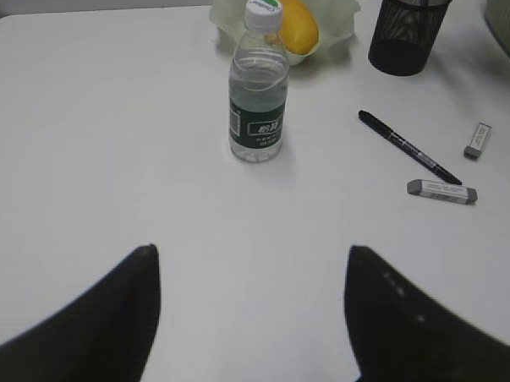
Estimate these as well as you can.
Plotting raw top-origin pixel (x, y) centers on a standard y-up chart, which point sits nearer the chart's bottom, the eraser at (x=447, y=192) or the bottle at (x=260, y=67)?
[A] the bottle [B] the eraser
A
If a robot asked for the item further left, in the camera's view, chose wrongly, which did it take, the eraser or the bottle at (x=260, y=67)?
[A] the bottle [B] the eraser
B
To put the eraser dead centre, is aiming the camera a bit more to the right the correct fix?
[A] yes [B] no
A
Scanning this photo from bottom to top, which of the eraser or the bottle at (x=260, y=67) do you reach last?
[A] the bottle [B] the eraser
A
